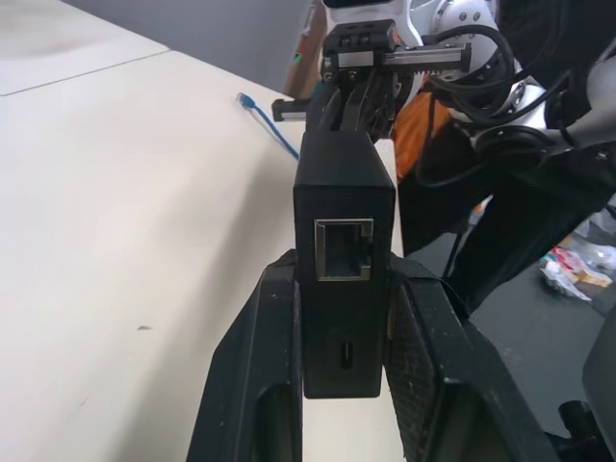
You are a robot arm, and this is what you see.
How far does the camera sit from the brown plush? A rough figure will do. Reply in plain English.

The camera can't see the brown plush from here.

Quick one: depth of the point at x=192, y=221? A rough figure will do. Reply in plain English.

Maybe 0.31 meters.

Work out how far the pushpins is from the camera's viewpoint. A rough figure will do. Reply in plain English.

I don't see any pushpins in this image.

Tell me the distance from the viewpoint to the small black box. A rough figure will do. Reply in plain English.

0.08 meters.

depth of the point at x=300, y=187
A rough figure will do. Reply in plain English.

The camera is 0.08 meters from the point at x=300, y=187.

